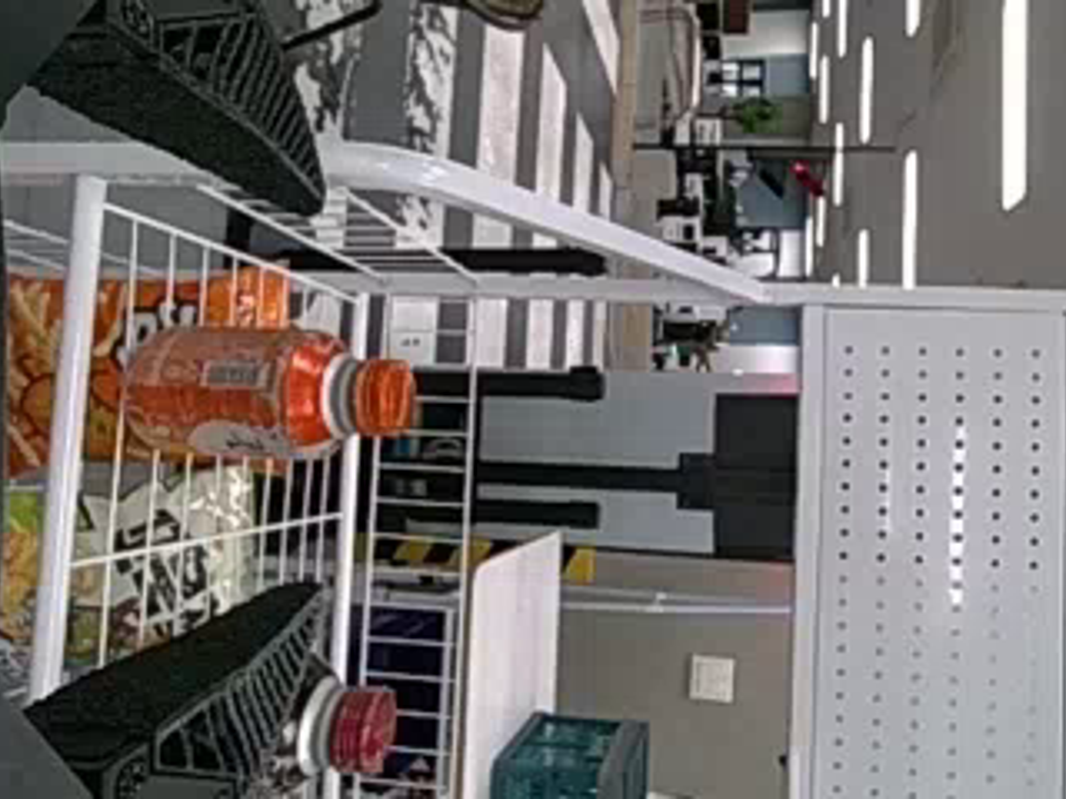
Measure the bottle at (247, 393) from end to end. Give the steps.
Real size ≈ 13.4 cm
Opposite edges: (127, 389), (410, 399)
Size in pixels = √((410 − 127)² + (399 − 389)²) = 283 px
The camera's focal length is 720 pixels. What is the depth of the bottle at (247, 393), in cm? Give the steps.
Distance from the camera = focal length × real size ÷ size in pixels = 720 × 13.4 ÷ 283 = 34.1 cm
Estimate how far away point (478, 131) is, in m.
3.190
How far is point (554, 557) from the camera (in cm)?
168.5
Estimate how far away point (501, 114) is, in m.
3.501
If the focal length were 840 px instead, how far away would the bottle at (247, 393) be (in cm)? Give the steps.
Distance from the camera = focal length × real size ÷ size in pixels = 840 × 13.4 ÷ 283 = 39.8 cm
